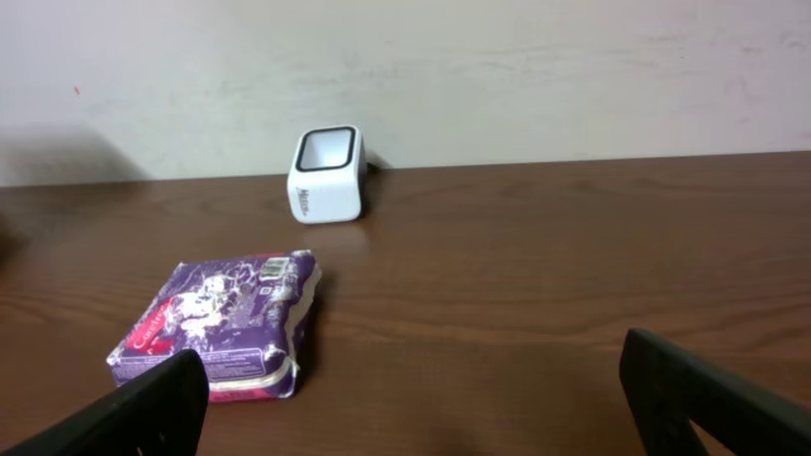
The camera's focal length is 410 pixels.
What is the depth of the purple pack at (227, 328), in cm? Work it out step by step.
Actual size: about 12.7 cm
Edge pixels: (126, 335), (305, 323)
Size in pixels = sqrt((305 - 126)^2 + (335 - 323)^2) = 179 px
Depth = focal length * actual size / size in pixels = 410 * 12.7 / 179 = 29.1 cm
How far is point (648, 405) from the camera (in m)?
0.085
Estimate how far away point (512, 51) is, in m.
0.520
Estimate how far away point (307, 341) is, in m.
0.345
